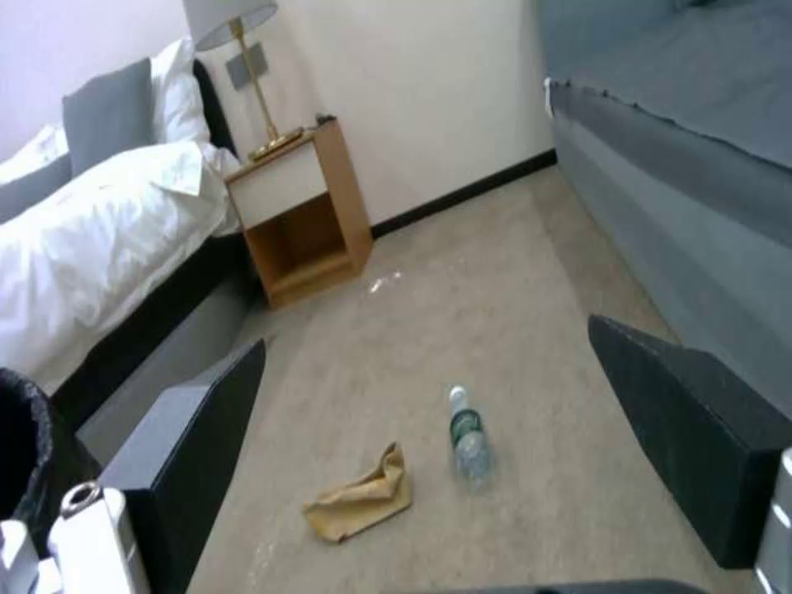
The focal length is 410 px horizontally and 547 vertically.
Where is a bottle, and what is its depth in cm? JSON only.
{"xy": [469, 432], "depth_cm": 63.2}
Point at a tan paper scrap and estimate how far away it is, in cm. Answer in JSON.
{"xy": [360, 498], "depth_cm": 66.0}
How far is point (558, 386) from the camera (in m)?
0.729
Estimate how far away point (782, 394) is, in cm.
39.3
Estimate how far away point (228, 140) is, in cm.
178.7
